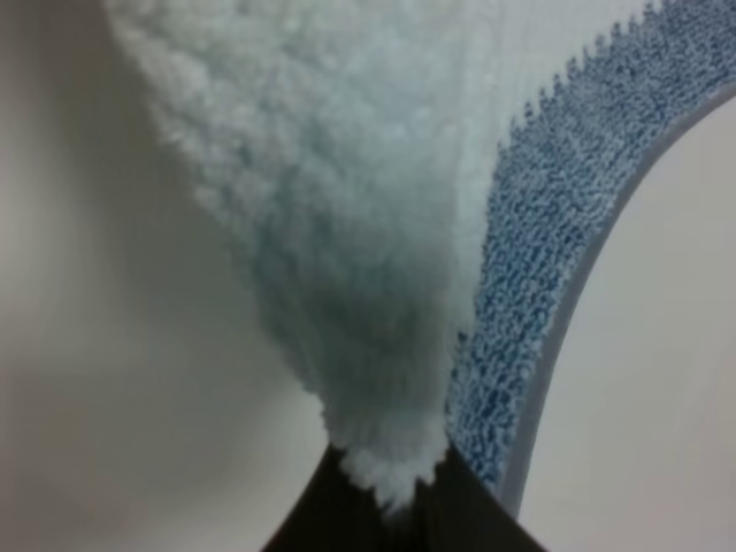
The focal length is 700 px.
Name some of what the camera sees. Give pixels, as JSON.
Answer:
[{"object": "towel", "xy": [523, 299]}]

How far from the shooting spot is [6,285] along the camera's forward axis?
0.175 meters
